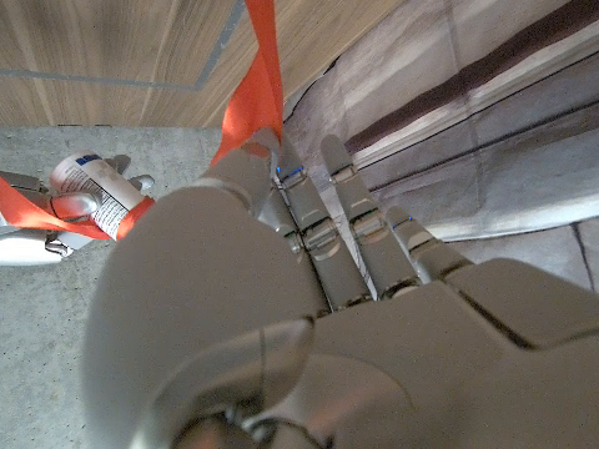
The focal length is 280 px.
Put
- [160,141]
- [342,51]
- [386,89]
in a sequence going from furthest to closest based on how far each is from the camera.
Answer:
[160,141], [342,51], [386,89]

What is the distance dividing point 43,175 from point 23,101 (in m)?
0.162

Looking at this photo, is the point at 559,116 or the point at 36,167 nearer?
the point at 559,116

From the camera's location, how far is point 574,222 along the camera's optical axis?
12.86 inches

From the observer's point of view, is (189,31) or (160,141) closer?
(189,31)

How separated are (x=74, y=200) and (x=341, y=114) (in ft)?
1.766

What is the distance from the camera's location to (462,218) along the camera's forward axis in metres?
0.430

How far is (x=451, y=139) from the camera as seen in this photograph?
0.443 metres

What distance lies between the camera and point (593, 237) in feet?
1.050

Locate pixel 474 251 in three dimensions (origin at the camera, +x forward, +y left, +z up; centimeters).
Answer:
(42.0, -27.1, -3.8)

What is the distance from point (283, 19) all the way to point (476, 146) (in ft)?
1.177

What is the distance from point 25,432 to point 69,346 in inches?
6.35

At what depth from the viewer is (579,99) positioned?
308 mm

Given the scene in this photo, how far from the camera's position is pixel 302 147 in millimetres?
815

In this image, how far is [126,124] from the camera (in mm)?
728

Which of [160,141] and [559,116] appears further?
[160,141]

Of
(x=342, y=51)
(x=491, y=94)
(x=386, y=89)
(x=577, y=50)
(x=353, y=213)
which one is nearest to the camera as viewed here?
(x=353, y=213)

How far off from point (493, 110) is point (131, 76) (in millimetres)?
616

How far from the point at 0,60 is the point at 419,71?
0.651 m

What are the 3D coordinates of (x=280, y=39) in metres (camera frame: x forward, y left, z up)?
(0.514, 0.034, 0.309)

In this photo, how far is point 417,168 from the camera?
50.2 centimetres

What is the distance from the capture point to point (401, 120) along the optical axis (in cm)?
51.4

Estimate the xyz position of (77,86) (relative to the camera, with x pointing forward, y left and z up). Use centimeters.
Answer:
(53.4, 40.8, 23.3)
